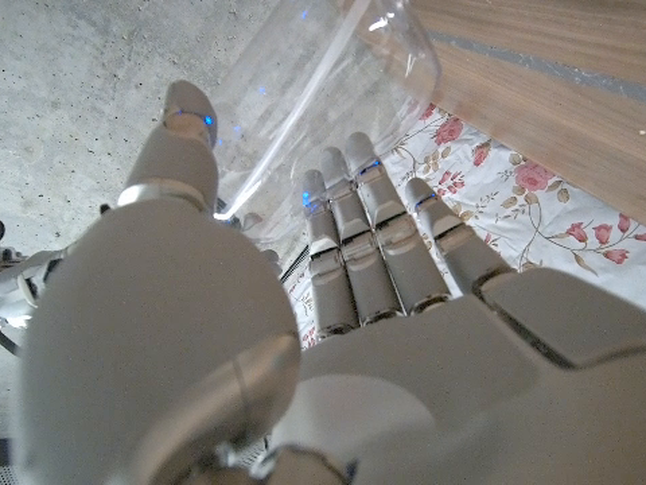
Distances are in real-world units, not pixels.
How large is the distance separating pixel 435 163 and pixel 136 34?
0.595m

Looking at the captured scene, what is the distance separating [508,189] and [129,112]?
2.333 ft

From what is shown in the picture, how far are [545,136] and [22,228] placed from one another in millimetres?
939

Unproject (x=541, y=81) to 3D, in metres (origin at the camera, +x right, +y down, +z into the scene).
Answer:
(0.200, -0.135, 0.269)

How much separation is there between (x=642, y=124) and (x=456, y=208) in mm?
363

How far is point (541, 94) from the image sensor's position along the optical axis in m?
0.286

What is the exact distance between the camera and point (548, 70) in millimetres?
248

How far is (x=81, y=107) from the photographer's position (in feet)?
1.862

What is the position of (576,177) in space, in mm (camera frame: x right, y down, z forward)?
(337, -79, 387)

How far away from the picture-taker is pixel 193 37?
1.858 ft

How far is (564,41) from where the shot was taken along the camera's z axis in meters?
0.206

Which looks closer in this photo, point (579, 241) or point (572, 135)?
point (572, 135)

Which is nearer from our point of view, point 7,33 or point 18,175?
point 7,33

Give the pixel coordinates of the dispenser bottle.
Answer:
(312, 68)

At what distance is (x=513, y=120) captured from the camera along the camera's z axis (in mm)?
396

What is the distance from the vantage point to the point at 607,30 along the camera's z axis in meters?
0.173

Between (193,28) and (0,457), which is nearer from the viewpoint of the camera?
(193,28)

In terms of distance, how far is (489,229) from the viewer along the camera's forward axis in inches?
20.23
